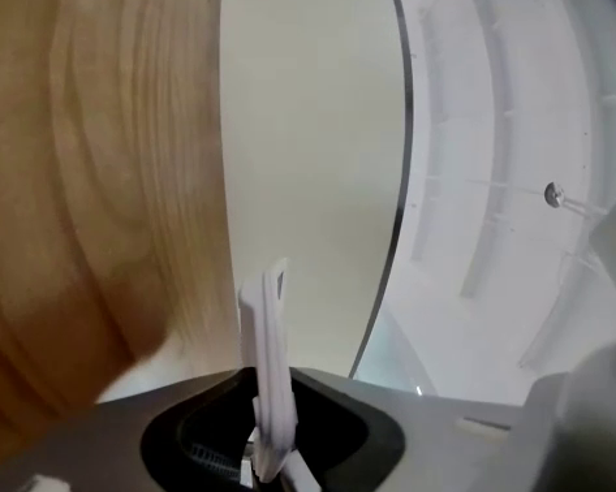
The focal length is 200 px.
Input: Estimate how far from the lens point [426, 141] is. I need it in m. Answer in JSON.
Output: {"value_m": 3.36}
Input: How far do you reckon point [367, 111] is from point [422, 344]? I need it in m. Answer in JSON.
Output: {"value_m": 2.40}
Input: i need the depth for point [421, 310]
I need it in m. Answer in JSON.
Output: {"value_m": 2.46}
Input: Find the distance between point [367, 111] and the camera. I need it in m. Answer in JSON.
Output: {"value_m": 0.24}
Input: What is the depth value of point [446, 245]? I need it in m. Answer in JSON.
Output: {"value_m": 3.09}
Input: Compare the depth of point [421, 359] and point [334, 128]; which is closer to the camera? Answer in JSON.
Output: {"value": "point [334, 128]"}
Input: the depth at point [422, 344]? I need it in m. Answer in JSON.
Output: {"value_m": 1.91}
